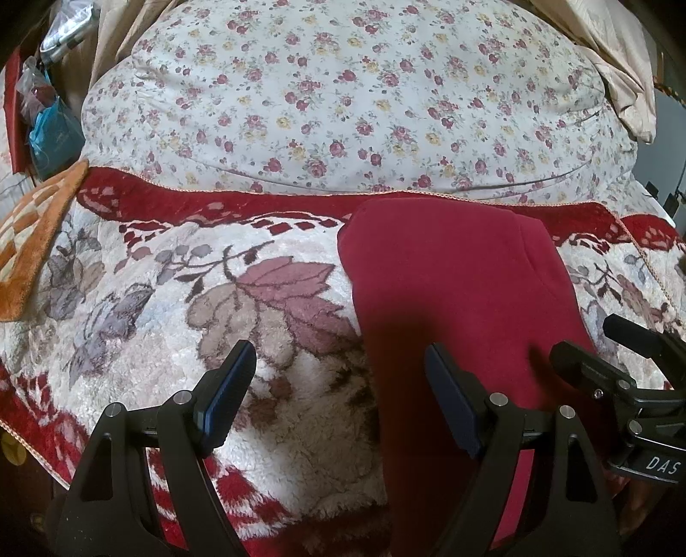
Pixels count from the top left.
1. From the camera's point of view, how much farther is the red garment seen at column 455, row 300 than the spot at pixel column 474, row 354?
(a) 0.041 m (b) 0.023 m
b
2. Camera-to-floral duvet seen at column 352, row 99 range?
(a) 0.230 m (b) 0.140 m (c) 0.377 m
c
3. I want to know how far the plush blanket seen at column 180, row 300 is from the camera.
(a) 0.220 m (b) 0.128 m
a
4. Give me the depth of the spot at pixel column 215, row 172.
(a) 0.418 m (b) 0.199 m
a
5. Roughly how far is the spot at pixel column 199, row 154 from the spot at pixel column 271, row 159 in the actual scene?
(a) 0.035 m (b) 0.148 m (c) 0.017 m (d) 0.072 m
b
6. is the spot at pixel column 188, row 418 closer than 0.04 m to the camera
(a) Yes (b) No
b
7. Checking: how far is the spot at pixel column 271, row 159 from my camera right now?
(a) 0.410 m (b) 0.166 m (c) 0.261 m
a
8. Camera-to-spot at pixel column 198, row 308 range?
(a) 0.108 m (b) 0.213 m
b
